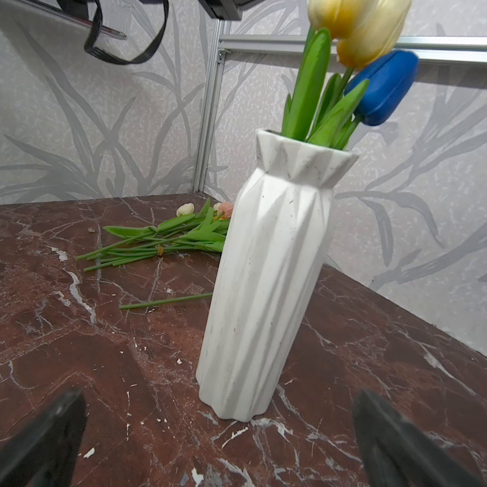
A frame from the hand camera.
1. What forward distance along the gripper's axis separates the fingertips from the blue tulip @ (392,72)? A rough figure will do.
About 13cm.
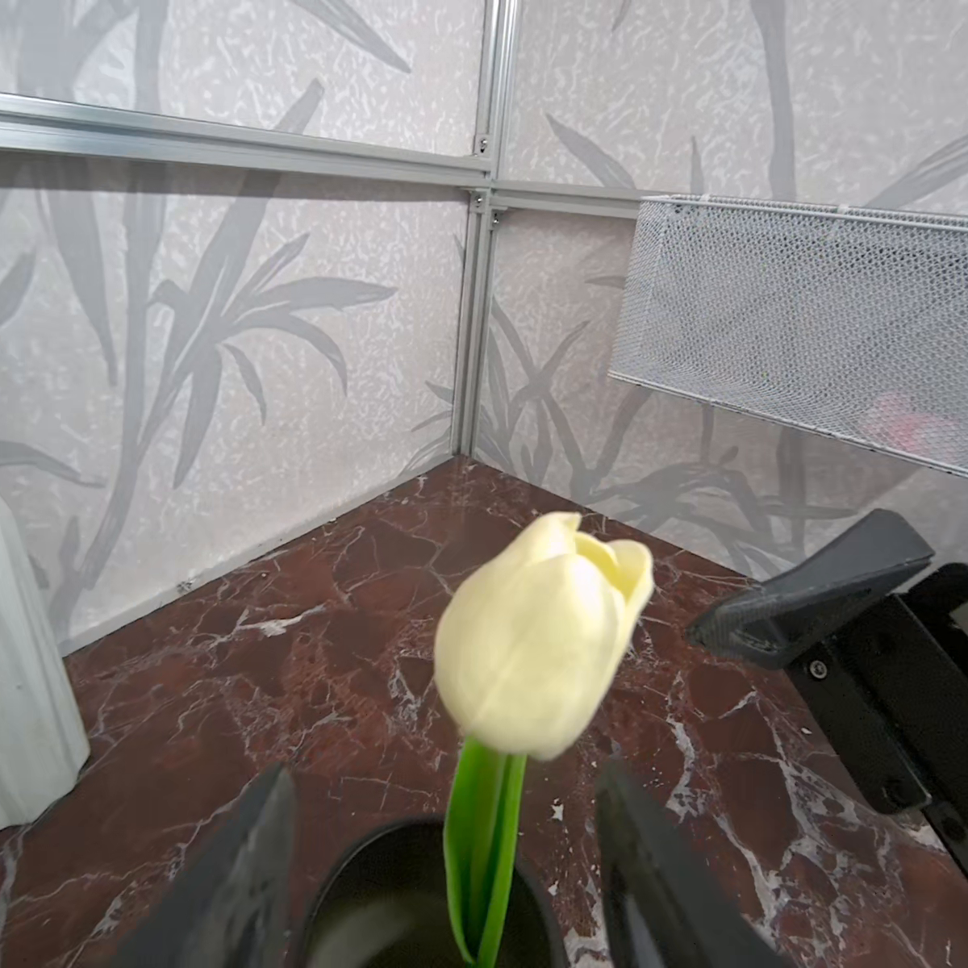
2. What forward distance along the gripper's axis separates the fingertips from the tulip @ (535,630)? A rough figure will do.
About 1cm.
